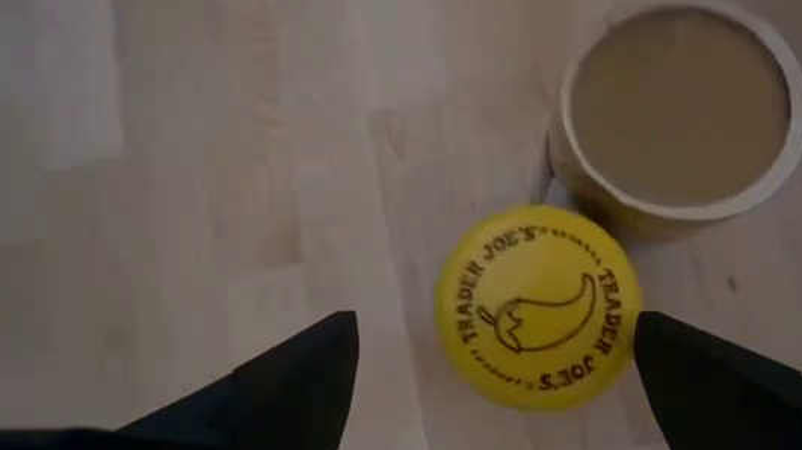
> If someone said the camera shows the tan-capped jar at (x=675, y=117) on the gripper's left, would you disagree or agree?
disagree
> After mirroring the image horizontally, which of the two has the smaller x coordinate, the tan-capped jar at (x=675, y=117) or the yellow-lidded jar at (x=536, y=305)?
the tan-capped jar
